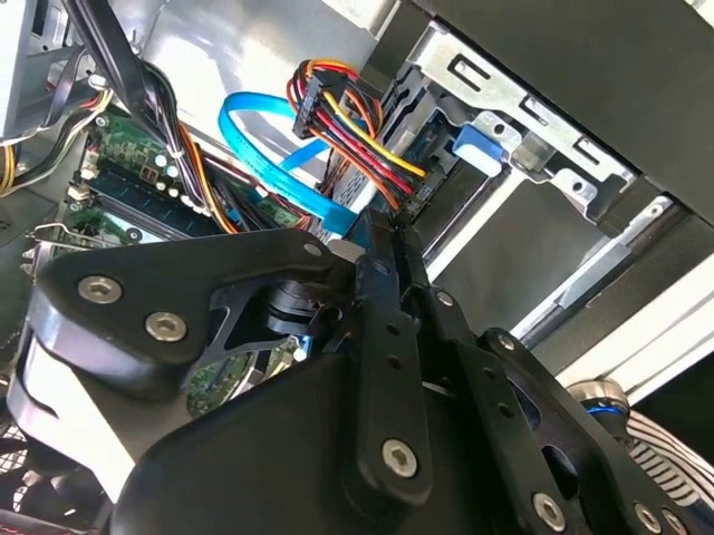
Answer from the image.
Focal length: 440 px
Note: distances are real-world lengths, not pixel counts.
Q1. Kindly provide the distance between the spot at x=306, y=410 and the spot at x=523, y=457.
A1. 1.5 inches

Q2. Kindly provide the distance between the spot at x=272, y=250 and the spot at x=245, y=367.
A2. 9.5 inches

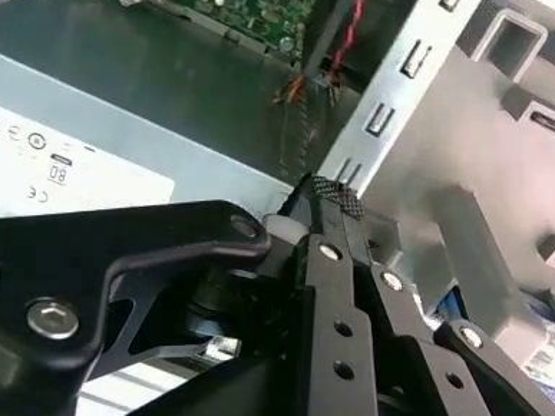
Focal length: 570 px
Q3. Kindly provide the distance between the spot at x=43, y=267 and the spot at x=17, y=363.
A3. 0.7 inches

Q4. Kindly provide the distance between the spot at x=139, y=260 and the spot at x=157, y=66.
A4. 7.0 inches

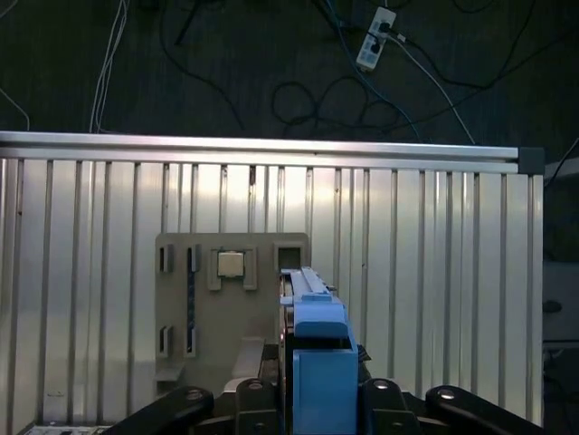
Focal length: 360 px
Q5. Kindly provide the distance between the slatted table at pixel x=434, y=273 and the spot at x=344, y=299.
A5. 5.3 inches

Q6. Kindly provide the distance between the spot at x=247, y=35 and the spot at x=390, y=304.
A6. 48.0 inches

